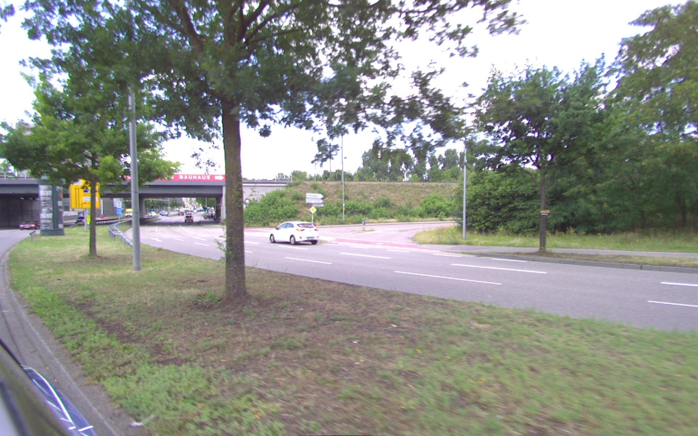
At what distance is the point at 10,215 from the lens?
63952 mm

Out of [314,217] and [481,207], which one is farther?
[314,217]

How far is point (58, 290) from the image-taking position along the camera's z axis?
7431mm

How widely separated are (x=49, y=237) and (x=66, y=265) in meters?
20.8

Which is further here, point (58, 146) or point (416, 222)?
point (416, 222)

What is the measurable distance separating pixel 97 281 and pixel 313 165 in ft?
25.4

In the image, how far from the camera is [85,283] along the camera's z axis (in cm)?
847

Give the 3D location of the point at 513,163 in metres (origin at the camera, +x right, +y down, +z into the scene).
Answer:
(7.61, -2.34, 16.28)

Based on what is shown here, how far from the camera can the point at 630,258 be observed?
14.0 metres

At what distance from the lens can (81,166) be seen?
45.1 feet

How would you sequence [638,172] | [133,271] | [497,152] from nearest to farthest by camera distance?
[497,152] → [133,271] → [638,172]

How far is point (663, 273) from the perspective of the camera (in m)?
11.8

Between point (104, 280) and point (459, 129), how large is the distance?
8.88m

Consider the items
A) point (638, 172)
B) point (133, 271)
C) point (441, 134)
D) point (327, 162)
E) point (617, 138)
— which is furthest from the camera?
point (638, 172)

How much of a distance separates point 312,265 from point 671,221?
25739 mm

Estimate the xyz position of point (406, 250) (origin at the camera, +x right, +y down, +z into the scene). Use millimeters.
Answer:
(3804, 1976, 21812)

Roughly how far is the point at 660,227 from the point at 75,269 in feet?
100.0

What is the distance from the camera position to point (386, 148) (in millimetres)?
6405

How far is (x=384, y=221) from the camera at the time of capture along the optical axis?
169 ft

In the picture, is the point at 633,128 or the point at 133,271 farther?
the point at 633,128

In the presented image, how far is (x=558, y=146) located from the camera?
1388cm

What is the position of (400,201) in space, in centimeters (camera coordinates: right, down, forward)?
(930, -240, 5935)

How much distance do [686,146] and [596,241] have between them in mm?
6760
